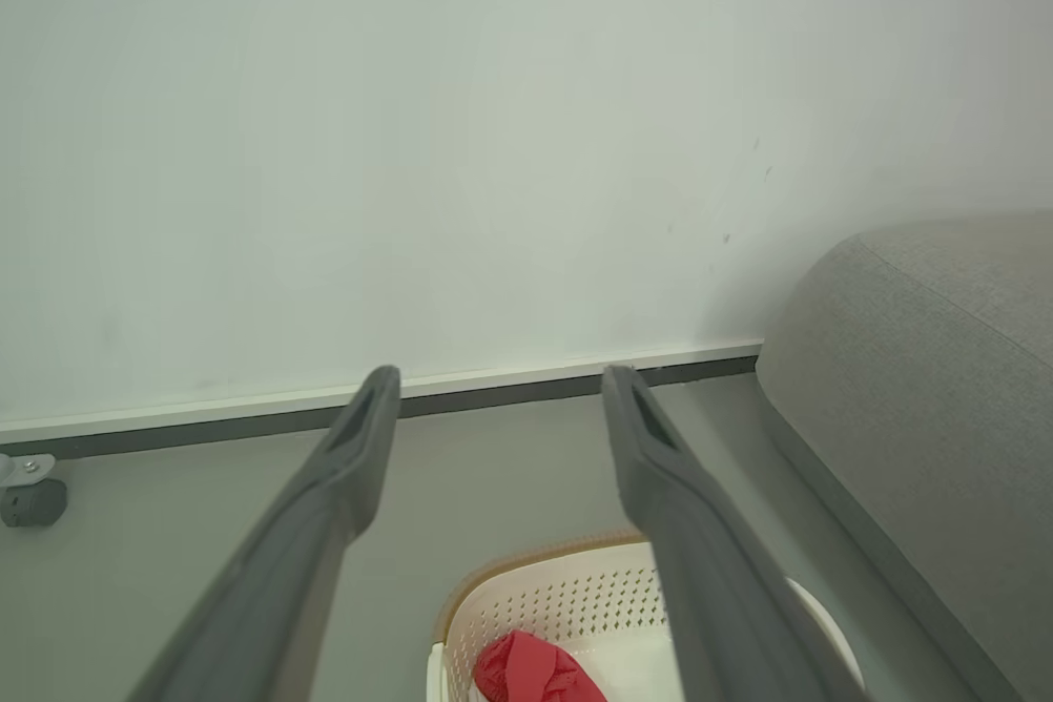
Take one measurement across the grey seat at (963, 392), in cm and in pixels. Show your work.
Actual size ≈ 44.2 cm
Endpoints: (963, 222), (963, 674)
Size in pixels = 674 − 222 = 452 px
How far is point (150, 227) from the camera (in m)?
0.496
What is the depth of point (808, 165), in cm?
62.2
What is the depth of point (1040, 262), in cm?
45.0
